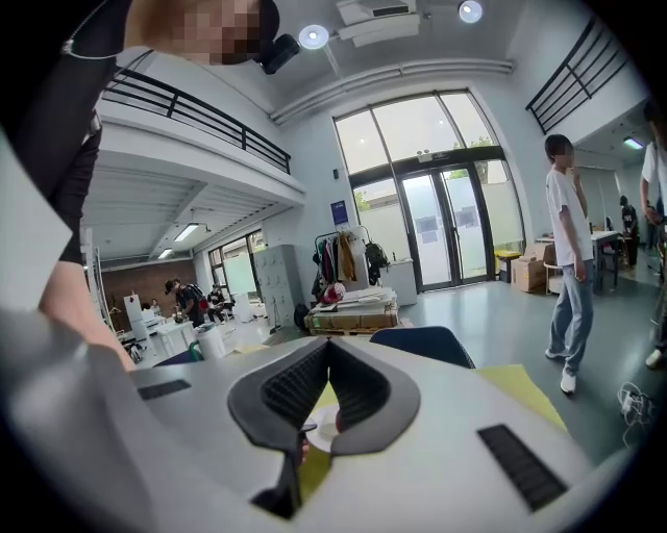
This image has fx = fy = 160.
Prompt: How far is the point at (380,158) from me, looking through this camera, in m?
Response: It's about 2.917 m away.

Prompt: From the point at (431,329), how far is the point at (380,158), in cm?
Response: roughly 353.3 cm

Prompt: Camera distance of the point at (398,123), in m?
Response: It's roughly 2.654 m from the lens.

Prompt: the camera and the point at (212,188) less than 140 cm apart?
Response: no

